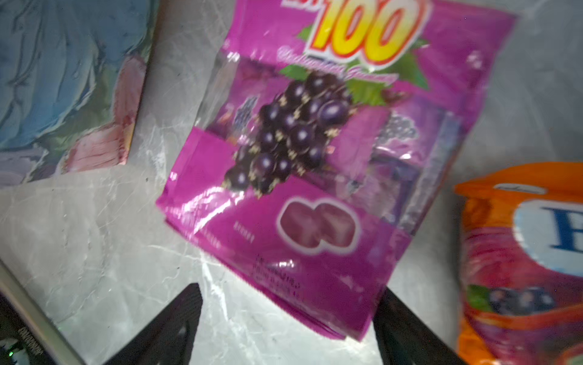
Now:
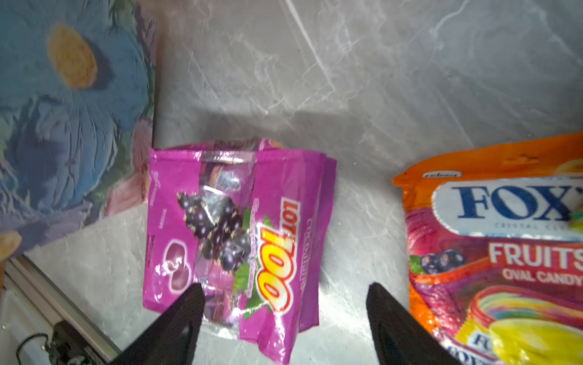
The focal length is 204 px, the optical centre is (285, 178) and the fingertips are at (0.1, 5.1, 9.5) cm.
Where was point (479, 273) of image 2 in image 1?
[572, 324]
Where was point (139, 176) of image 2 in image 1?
[118, 129]
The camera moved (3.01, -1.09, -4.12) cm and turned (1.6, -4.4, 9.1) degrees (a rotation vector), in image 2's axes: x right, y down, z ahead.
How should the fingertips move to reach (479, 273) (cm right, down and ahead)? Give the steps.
Match in image 1: (572, 324)
Lens distortion: small
Without the rotation = (572, 324) rotated by (-1.6, 4.4, -9.1) degrees = (655, 297)
Shift in x = 655 - 479 = 176 px
Pixels from centre = 655 - 285 = 370 px
Depth = (focal length · move right - pixels from centre · move ahead) / shift = (204 · 3.01 - 370 · (-4.12)) / 176 = (614.04 - (-1524.4)) / 176 = 2138.44 / 176 = 12.2 cm
Right of the camera ≈ 11.6 cm
Down from the camera ≈ 5.3 cm
Offset = (right, down, depth) - fingertips = (11.6, 5.3, 12.2) - (0.1, 5.1, 9.5) = (11.5, 0.2, 2.7) cm
Between the fingers? no
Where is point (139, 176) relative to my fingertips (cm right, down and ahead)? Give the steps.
Match in image 1: (118, 129)
Lens distortion: small, but non-square pixels can throw off triangulation
Estimated depth ≈ 24.4 cm
Right of the camera = (x - centre x) · depth / focal length = (139 - 285) · 24.4 / 204 = -17.5 cm
Down from the camera = (y - centre y) · depth / focal length = (176 - 178) · 24.4 / 204 = -0.2 cm
Offset = (right, down, depth) - fingertips = (-17.5, -0.2, 24.4) - (0.1, 5.1, 9.5) = (-17.6, -5.3, 14.9) cm
Between the fingers? no
